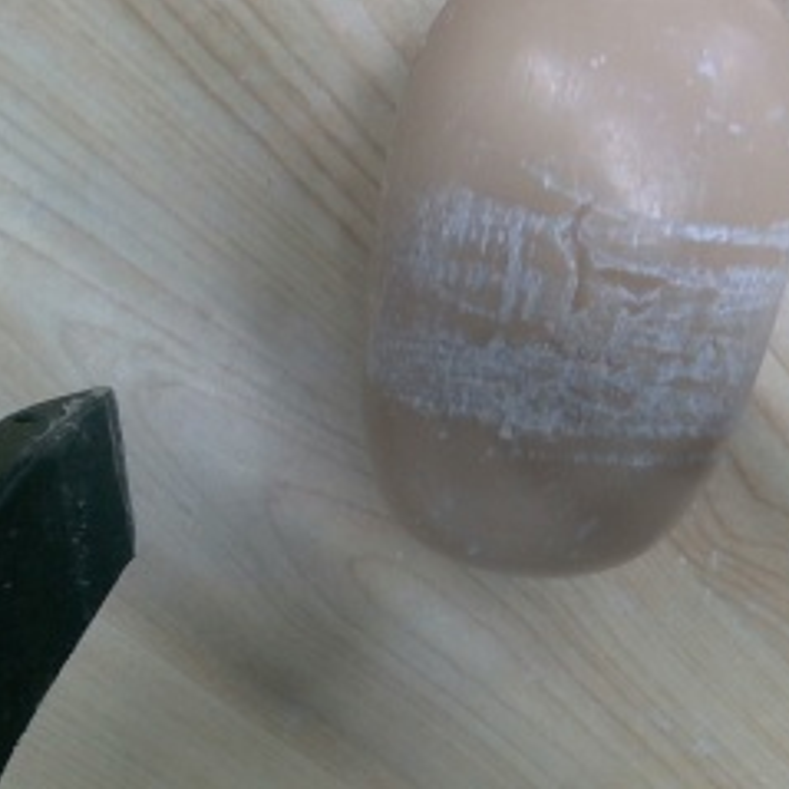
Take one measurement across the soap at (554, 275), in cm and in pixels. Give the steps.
True size ≈ 5.3 cm
Opposite edges: (374, 255), (777, 300)
Size in pixels = √((777 − 374)² + (300 − 255)²) = 406 px
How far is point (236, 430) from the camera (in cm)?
12.9
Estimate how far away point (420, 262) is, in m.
0.090
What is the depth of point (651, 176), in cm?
8.5
